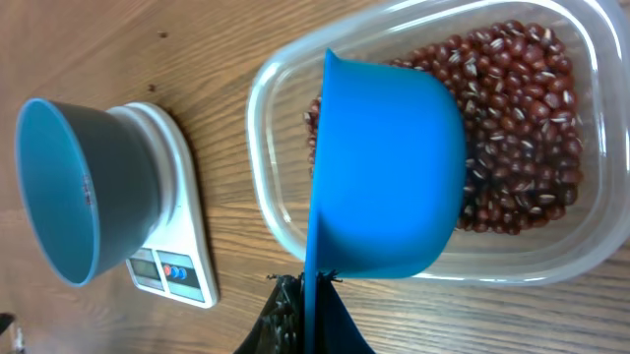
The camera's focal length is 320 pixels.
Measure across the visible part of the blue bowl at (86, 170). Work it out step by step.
Physical size ≈ 13.8 cm
Edge pixels: (55, 102), (119, 262)
Apparent size = √((119 - 55)² + (262 - 102)²) = 172 px
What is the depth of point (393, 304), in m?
0.23
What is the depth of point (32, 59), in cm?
52.1
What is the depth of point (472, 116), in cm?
14.5
